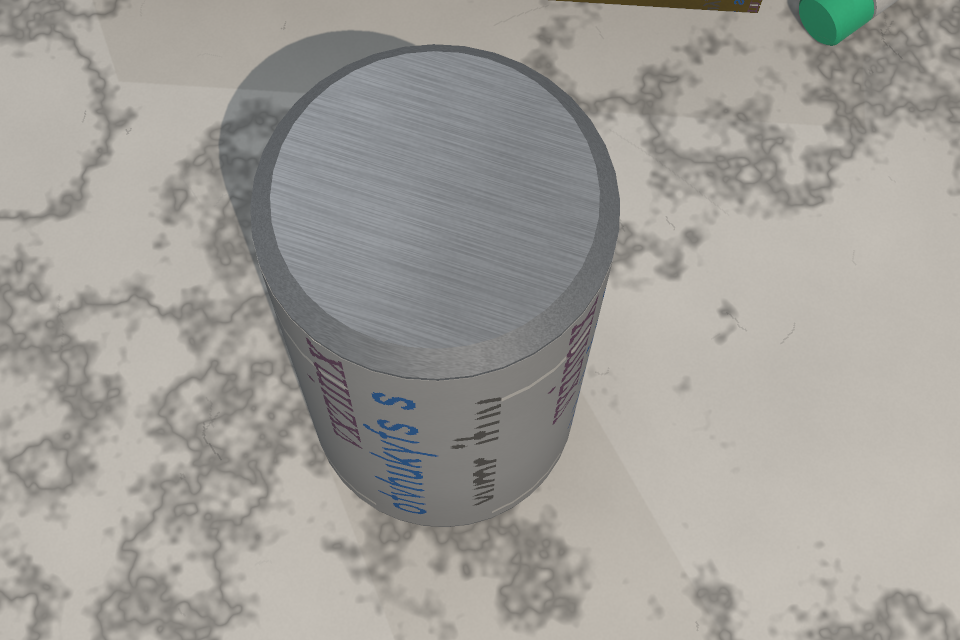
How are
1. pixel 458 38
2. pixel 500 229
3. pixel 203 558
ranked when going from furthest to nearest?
pixel 458 38 → pixel 203 558 → pixel 500 229

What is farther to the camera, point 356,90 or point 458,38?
point 458,38

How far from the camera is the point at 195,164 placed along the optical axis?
15.10 inches

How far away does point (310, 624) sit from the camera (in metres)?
0.339

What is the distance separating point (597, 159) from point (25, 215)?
0.631 ft

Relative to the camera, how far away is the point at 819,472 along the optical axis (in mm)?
354

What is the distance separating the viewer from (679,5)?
40.1 cm

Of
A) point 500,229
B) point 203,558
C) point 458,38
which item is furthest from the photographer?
point 458,38

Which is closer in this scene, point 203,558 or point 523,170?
point 523,170

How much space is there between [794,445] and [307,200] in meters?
0.166

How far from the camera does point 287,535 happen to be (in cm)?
34.7

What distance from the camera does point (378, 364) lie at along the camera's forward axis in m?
0.238

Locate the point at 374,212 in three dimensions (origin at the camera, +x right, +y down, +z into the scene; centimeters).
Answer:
(-1.8, -1.9, 24.4)

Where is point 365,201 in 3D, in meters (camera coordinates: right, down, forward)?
(-0.020, -0.021, 0.245)

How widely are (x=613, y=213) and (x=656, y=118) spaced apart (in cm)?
15.0

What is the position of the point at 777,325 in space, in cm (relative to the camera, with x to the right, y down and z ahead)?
(7.8, 0.1, 36.9)

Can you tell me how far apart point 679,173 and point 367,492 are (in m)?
0.126

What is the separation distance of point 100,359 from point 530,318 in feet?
0.542

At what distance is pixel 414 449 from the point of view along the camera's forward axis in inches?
11.01

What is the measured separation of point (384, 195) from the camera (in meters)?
0.246

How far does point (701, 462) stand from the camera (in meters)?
0.355

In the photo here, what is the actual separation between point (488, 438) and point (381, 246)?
54 mm

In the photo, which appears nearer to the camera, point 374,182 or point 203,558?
point 374,182
